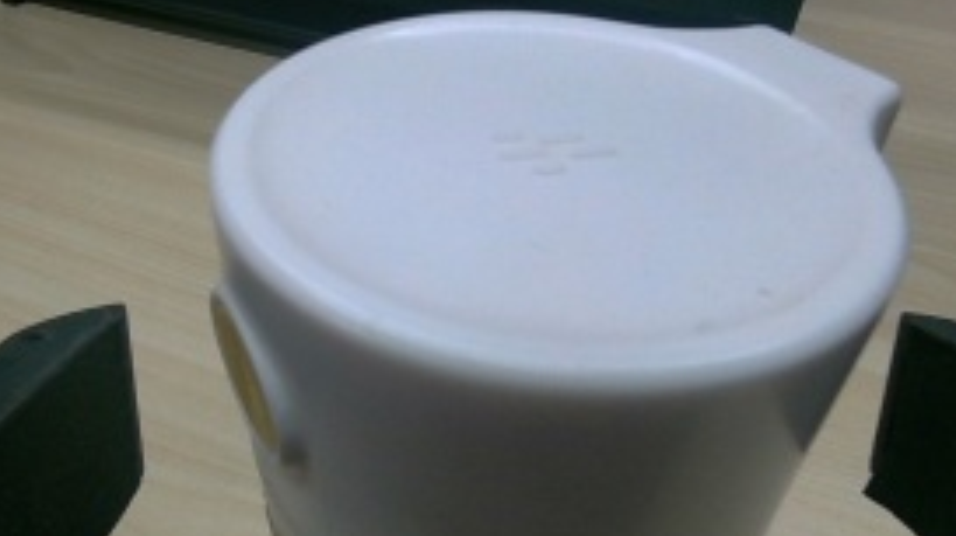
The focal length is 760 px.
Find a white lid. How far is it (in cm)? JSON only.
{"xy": [572, 201], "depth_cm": 6.5}
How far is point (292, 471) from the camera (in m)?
0.068
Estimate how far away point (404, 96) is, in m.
0.077
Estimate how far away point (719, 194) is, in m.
0.066
